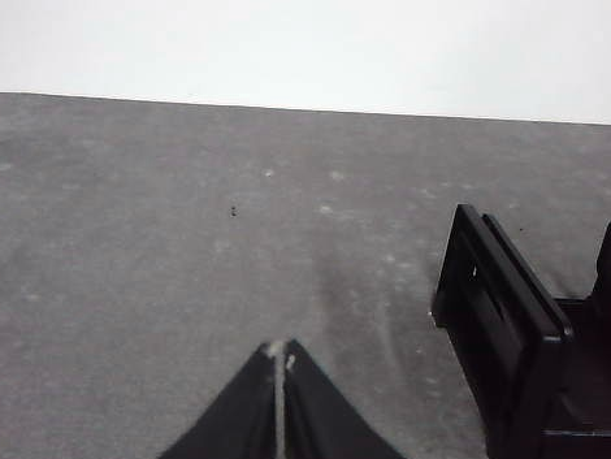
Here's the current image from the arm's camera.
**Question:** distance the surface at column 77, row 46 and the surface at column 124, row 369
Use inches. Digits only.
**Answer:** 19.6

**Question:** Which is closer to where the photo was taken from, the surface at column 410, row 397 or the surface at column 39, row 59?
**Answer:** surface at column 410, row 397

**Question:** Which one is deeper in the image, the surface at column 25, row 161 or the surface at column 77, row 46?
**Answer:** surface at column 77, row 46

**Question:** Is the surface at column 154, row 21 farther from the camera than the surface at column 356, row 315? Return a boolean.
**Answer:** true

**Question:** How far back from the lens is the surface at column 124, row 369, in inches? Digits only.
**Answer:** 12.2

